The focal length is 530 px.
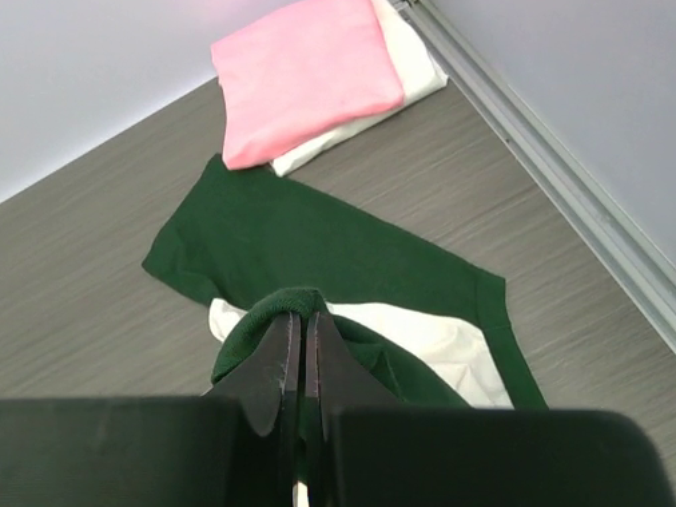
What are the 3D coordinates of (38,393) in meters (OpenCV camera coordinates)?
(-0.352, 0.164, 0.590)

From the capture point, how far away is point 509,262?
1.662ft

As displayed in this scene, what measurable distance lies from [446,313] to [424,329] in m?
0.026

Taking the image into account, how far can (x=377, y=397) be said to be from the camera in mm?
86

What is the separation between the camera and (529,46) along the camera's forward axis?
1.754ft

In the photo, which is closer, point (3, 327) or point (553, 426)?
point (553, 426)

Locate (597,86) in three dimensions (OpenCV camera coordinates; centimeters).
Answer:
(22.3, -14.3, 45.9)

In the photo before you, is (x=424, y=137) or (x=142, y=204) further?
(x=142, y=204)

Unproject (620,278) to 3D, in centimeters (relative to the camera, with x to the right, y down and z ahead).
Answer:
(25.4, 2.3, 48.0)

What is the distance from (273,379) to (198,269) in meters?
0.531

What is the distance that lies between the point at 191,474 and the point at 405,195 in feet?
1.814

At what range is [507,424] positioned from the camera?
0.034 metres

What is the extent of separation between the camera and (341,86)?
23.85 inches

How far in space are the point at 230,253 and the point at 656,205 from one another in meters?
0.426

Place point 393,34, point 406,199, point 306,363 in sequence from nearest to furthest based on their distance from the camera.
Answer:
point 306,363 → point 406,199 → point 393,34

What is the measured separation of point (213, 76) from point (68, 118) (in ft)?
0.702

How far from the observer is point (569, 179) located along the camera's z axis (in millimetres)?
543

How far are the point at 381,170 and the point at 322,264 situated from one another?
0.129m

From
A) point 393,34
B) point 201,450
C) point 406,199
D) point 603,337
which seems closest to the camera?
point 201,450

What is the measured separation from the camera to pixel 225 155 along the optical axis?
0.625m

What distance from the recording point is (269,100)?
2.073 ft

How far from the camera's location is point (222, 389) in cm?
8.8

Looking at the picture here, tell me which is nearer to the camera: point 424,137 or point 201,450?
point 201,450
